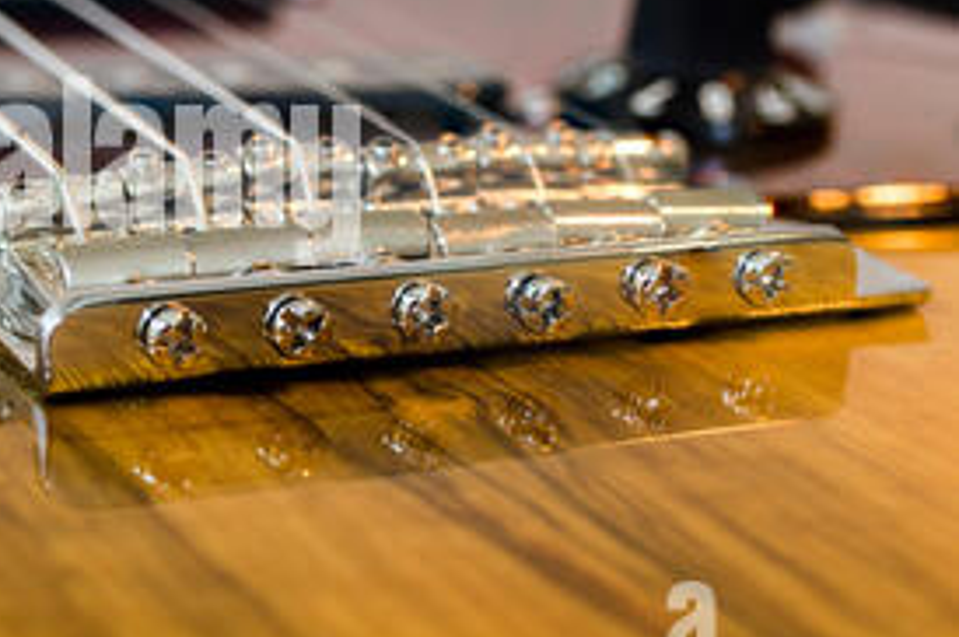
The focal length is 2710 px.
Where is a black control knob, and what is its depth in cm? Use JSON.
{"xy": [705, 61], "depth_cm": 28.0}
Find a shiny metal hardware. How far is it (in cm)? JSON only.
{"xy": [390, 264], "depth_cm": 22.4}
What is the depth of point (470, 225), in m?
0.228
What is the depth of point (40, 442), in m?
0.208
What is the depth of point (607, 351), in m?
0.228
